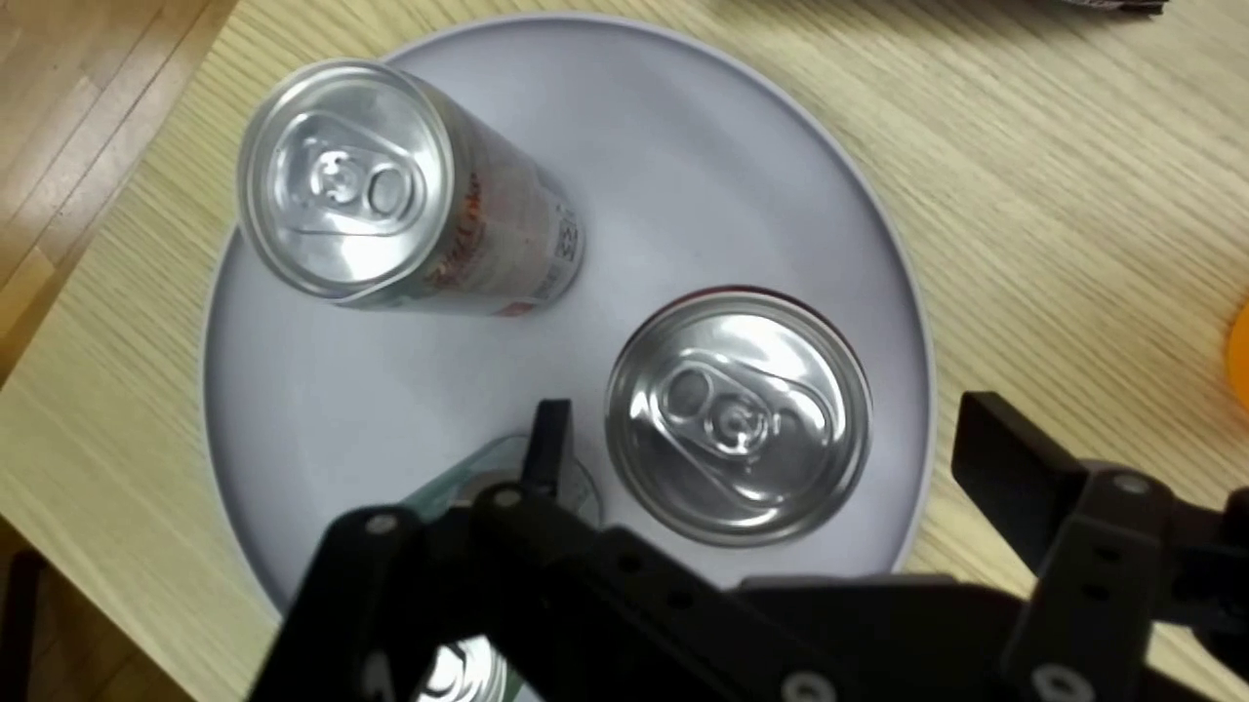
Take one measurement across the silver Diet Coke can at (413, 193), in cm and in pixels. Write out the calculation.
Physical size ≈ 4.9 cm
Edges: (369, 308), (450, 99)
Apparent size = √((450 − 369)² + (308 − 99)²) = 224 px
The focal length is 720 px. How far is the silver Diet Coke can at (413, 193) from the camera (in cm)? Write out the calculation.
Depth = focal length × physical size ÷ apparent size = 720 × 4.9 ÷ 224 = 15.8 cm
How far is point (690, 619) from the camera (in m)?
0.083
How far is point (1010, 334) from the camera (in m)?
0.234
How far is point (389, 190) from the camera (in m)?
0.153
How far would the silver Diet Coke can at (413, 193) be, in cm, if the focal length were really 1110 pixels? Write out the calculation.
Depth = focal length × physical size ÷ apparent size = 1110 × 4.9 ÷ 224 = 24.3 cm
